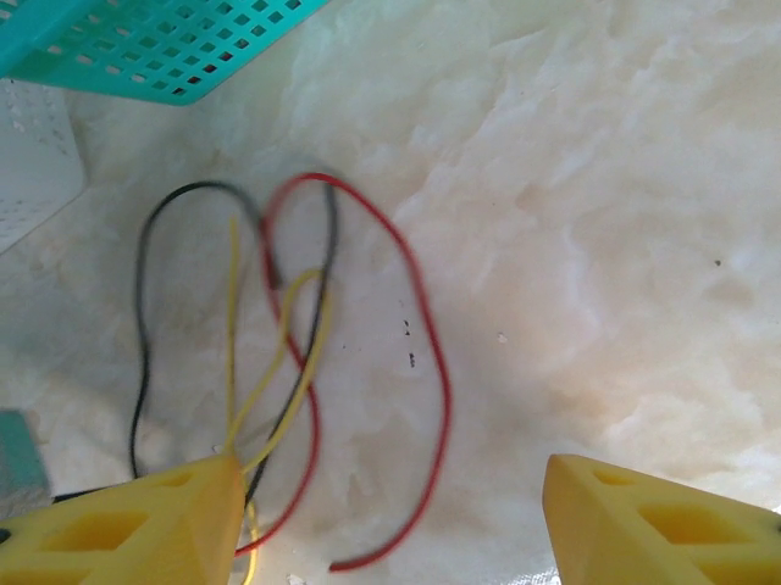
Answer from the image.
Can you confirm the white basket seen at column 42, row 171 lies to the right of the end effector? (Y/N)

N.

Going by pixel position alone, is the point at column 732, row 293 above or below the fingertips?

Above.

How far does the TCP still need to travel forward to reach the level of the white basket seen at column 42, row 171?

Approximately 7.7 inches.

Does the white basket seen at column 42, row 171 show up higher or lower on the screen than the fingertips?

Higher.

